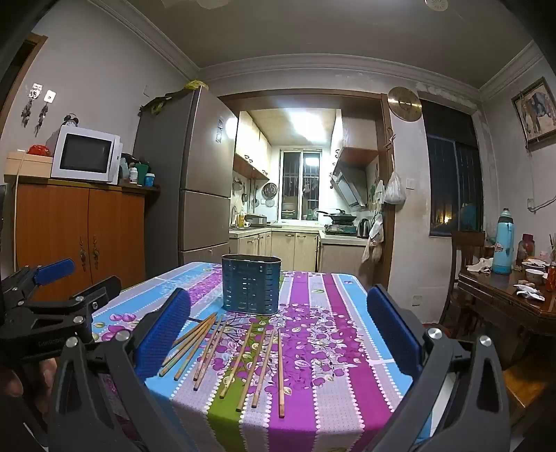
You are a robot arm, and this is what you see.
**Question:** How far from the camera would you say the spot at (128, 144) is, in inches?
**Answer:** 47.3 inches.

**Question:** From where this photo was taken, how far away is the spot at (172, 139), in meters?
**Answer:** 1.132 meters.

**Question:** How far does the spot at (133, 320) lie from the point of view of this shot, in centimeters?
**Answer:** 38.2 centimeters.

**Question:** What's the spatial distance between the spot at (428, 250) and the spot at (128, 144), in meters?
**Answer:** 2.536 meters.

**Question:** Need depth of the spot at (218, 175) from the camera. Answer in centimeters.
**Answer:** 141.8 centimeters.

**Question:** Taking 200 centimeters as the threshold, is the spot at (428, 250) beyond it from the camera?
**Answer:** No.

